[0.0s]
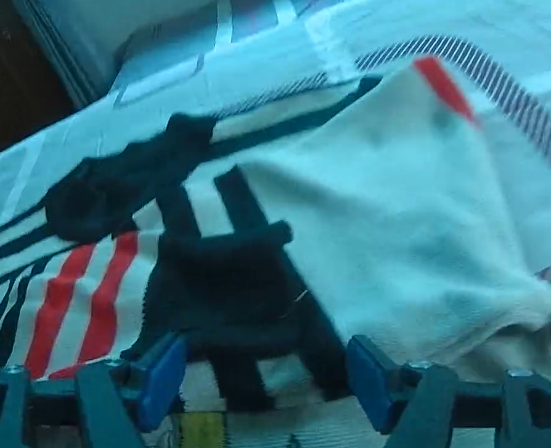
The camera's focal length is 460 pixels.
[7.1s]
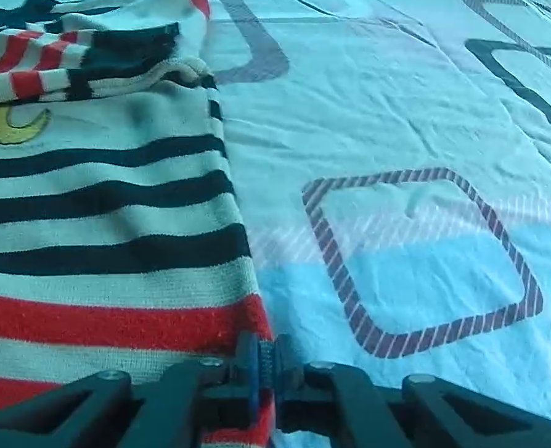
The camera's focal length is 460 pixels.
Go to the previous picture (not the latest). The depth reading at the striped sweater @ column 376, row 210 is 20.9 cm.
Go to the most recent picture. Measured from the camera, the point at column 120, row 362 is 14.7 cm away.
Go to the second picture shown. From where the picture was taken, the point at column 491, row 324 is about 18.3 cm away.
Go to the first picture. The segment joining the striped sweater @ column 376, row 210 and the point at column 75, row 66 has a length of 181.9 cm.
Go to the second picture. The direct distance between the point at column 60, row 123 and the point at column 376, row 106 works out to 20.7 cm.
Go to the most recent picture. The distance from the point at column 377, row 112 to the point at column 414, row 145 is 4.1 cm.
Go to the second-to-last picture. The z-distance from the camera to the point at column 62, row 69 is 168.4 cm.
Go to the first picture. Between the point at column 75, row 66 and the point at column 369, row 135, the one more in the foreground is the point at column 369, row 135.
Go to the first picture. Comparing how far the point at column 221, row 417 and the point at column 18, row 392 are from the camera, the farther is the point at column 221, row 417.
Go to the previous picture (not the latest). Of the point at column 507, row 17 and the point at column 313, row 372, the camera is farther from the point at column 507, row 17.
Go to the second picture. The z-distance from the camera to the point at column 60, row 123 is 25.3 cm.
